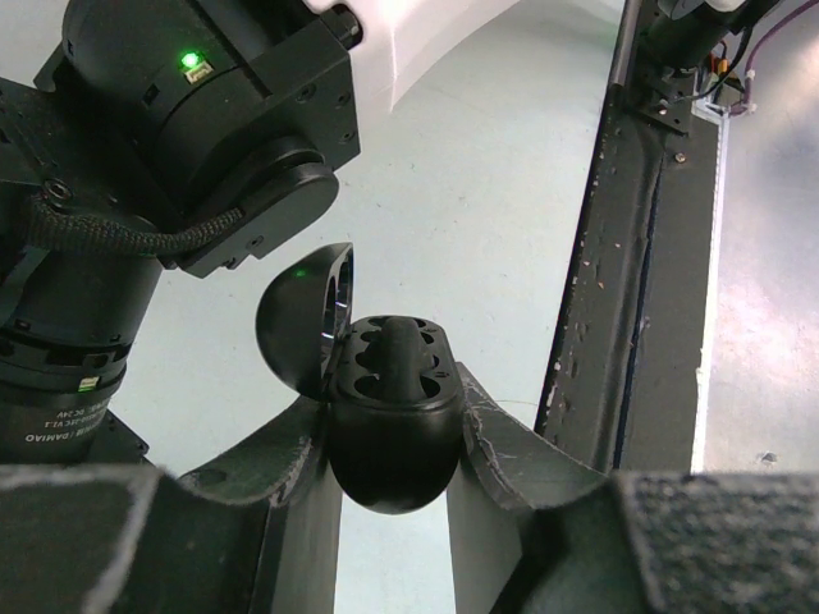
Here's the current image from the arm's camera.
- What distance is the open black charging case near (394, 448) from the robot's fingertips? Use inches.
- 2.3in
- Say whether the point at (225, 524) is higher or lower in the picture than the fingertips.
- lower
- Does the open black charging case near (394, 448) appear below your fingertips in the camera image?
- yes
